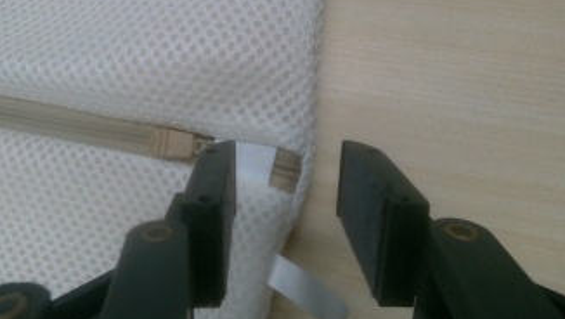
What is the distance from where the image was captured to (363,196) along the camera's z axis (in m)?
0.086

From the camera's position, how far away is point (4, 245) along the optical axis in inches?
5.23

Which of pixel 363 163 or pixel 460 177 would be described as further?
pixel 460 177

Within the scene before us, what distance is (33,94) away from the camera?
0.145 metres

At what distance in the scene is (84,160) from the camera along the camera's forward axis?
0.139 metres

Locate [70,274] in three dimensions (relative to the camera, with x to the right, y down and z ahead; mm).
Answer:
(-75, 41, 128)

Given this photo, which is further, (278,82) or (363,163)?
(278,82)

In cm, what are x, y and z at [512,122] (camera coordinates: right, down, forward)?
(8.6, -1.4, 14.7)

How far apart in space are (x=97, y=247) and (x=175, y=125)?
0.166 feet

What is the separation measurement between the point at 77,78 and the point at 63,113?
0.019 meters

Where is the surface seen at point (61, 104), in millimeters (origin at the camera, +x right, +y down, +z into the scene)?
(-90, -22, 146)

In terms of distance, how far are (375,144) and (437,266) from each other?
88 mm

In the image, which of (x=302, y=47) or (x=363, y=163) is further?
(x=302, y=47)

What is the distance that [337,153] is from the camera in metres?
0.152

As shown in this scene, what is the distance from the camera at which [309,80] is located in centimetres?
13.3

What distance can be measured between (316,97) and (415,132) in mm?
40

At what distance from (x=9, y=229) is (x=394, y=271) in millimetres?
138

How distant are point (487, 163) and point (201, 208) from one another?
119 millimetres

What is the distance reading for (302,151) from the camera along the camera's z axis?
129 mm

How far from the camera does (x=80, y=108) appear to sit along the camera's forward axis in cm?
14.4

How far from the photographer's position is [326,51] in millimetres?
151
